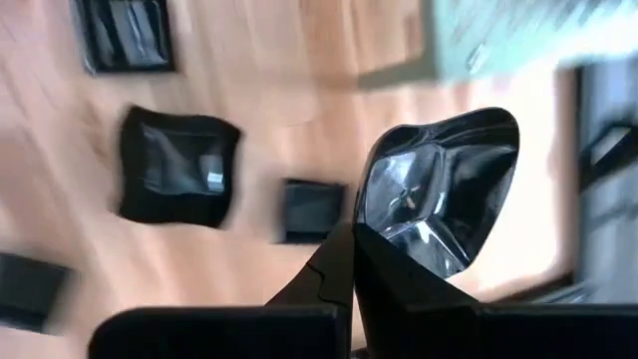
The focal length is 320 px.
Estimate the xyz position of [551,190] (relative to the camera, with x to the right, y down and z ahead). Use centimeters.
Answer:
(27.0, 1.4, 38.4)

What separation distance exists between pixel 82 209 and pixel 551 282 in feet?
1.731

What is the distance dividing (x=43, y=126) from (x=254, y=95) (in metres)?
0.161

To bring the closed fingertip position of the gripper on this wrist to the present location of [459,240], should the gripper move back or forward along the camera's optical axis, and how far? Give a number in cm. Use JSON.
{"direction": "forward", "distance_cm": 3.7}

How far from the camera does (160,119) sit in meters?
0.255

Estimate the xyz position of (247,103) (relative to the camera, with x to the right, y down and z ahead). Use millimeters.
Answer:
(-67, -65, 278)

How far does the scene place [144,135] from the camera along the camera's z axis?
24.9cm

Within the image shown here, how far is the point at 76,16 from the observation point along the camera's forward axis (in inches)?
8.98

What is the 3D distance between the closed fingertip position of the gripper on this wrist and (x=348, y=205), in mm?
215

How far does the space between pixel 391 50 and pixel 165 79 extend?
0.647 ft

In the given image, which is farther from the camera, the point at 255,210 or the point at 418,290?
the point at 255,210

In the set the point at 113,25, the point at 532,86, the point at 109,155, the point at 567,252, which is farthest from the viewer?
the point at 567,252

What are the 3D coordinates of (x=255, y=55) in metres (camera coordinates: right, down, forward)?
(-0.058, -0.104, 0.271)

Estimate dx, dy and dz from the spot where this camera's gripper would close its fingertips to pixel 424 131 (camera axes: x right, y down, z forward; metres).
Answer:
(0.030, -0.038, 0.023)

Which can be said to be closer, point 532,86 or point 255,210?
point 255,210

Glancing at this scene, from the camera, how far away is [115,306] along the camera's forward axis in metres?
0.290

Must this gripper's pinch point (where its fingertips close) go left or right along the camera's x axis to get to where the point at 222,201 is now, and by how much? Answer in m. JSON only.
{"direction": "left", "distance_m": 0.099}

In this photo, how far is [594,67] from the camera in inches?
13.44

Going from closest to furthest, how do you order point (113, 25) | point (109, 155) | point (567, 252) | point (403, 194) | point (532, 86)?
point (403, 194) < point (113, 25) < point (109, 155) < point (532, 86) < point (567, 252)

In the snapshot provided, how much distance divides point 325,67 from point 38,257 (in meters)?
0.289

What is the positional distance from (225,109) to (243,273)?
15.6 cm

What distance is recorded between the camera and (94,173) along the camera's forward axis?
0.261 metres

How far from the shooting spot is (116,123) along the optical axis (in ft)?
0.841

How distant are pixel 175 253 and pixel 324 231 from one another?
0.138 m

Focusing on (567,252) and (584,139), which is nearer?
(584,139)

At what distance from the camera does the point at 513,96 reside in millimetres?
343

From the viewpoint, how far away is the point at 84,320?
0.286 m
